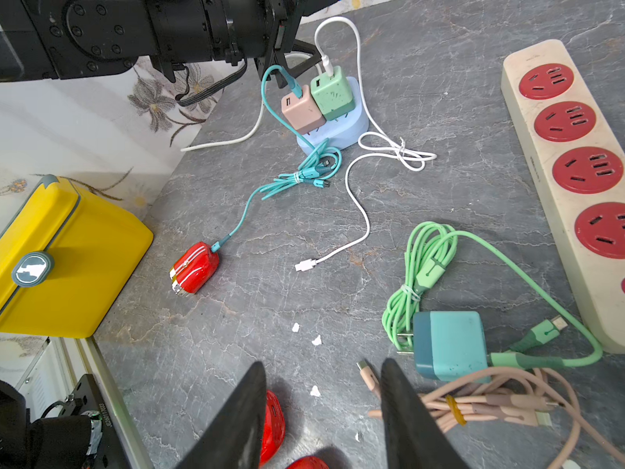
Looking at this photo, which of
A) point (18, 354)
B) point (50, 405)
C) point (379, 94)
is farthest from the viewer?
point (18, 354)

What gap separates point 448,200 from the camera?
256mm

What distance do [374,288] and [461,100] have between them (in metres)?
0.22

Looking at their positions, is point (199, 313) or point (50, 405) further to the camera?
point (50, 405)

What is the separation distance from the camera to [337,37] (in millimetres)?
477

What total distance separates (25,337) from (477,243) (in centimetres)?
79.6

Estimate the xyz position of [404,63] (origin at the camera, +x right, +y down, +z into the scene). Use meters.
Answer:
(0.130, -0.223, 0.361)

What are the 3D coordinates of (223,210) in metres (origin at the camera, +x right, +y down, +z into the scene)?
(-0.148, -0.038, 0.443)

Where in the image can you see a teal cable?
(294, 177)

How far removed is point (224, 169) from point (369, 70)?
29.4 centimetres

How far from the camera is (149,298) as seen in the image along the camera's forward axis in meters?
0.45

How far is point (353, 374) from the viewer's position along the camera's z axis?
23.9 centimetres

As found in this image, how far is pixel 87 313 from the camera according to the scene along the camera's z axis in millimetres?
465

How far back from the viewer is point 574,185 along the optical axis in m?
0.18

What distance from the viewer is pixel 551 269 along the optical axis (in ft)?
0.64

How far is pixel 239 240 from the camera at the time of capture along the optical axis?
39.0 cm

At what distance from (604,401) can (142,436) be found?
449mm

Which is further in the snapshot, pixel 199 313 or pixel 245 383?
pixel 199 313
